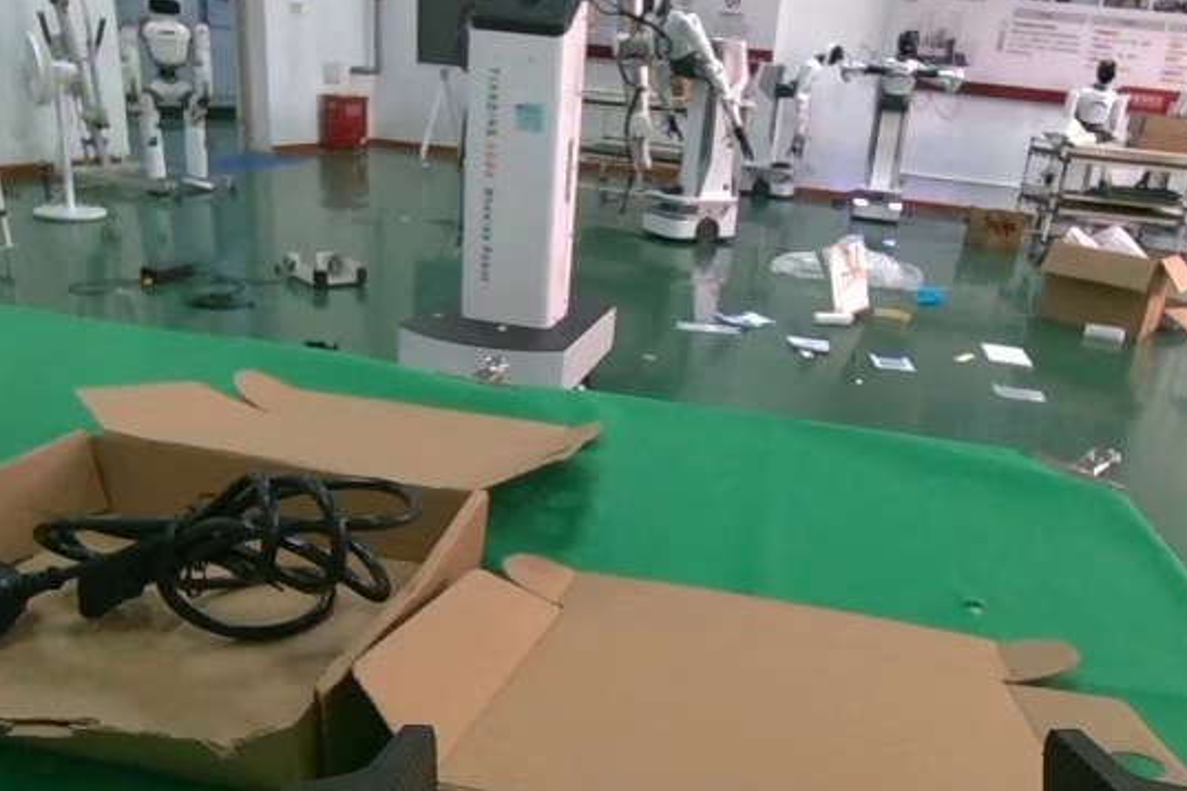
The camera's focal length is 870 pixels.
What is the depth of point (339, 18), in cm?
661.4
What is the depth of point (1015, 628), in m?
0.50
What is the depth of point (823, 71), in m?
6.59
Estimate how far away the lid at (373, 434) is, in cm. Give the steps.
True size ~ 31.2 cm
Endpoints: (83, 389), (550, 462)
Size in the image = sqrt((550 - 83)**2 + (462 - 389)**2) = 473 px
Depth = focal length * true size / size in the image = 870 * 31.2 / 473 = 57.4 cm
